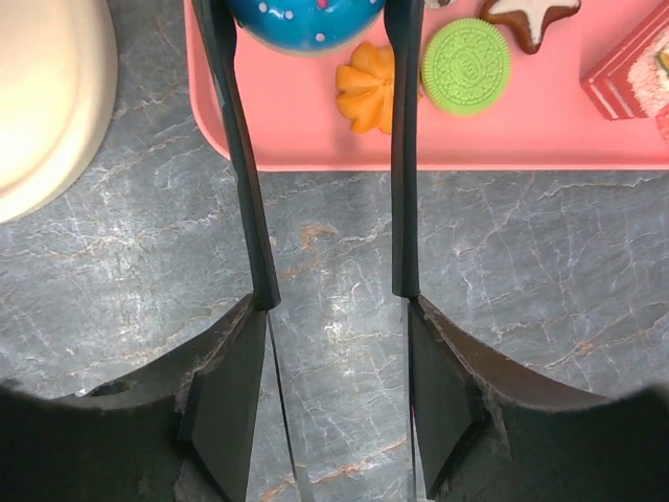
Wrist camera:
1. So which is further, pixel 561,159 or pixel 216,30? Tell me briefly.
Pixel 561,159 lies farther out.
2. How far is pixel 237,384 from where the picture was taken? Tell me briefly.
Somewhere near 101 millimeters.
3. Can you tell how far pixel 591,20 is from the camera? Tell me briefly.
Around 224 millimeters.
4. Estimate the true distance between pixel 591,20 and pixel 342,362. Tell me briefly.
Straight line: 221 millimeters.
